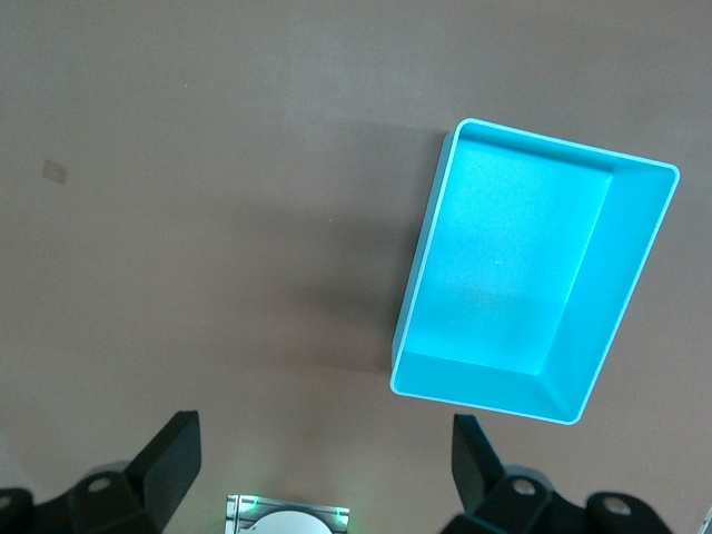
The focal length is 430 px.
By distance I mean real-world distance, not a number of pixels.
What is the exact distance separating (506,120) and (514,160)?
4.9cm

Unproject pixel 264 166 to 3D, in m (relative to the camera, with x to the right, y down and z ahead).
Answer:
(-0.118, -0.128, 0.537)

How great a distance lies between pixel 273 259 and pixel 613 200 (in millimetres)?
437

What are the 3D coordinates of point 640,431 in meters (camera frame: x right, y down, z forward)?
(0.424, 0.245, 0.642)

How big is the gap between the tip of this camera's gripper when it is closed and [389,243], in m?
0.414

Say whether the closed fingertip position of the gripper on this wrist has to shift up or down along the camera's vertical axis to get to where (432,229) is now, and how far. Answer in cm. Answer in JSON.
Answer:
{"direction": "up", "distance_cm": 10.2}

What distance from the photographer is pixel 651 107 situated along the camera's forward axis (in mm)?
518

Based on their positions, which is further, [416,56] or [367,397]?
[367,397]

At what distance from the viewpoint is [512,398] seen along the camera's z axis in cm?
53.9

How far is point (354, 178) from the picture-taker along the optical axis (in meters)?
0.541

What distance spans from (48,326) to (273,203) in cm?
36.7

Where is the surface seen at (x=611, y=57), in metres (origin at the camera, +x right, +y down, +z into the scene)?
(0.298, -0.250, 0.503)

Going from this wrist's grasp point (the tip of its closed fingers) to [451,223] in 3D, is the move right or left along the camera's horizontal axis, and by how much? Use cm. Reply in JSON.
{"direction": "right", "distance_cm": 13.0}

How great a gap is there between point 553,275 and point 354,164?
0.302 meters

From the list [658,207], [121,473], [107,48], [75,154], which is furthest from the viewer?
[75,154]

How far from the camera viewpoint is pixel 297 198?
0.548 metres

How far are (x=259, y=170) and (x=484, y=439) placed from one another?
47.4cm

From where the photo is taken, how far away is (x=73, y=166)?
21.12 inches

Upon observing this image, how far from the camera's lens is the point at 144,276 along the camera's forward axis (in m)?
0.576

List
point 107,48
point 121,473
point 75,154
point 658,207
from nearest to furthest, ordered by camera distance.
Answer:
point 121,473 < point 658,207 < point 107,48 < point 75,154

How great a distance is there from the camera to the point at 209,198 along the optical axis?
1.798 feet

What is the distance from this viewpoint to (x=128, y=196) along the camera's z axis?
547 mm

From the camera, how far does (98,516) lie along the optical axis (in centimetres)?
9.6

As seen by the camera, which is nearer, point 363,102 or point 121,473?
point 121,473

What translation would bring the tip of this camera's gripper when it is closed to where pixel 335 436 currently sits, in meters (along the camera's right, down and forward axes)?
(-0.024, 0.192, 0.481)
